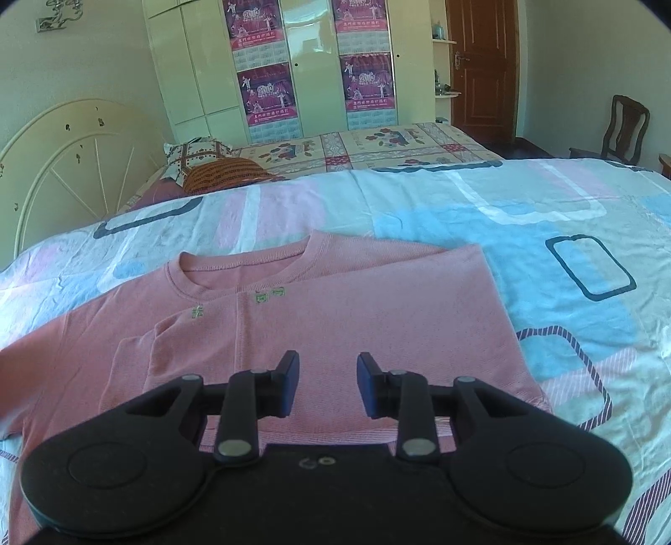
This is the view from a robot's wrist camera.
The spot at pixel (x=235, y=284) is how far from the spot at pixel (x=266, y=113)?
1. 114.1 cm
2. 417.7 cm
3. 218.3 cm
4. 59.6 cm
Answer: 3.
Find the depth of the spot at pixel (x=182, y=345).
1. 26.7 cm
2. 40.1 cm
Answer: 1.
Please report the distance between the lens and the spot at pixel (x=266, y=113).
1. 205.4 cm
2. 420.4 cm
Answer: 1.
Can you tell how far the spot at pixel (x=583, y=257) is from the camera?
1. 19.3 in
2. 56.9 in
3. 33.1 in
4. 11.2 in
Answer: 4.
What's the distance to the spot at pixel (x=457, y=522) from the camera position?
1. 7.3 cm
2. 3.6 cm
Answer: 2.
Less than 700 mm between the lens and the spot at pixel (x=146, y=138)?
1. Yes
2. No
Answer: 2.
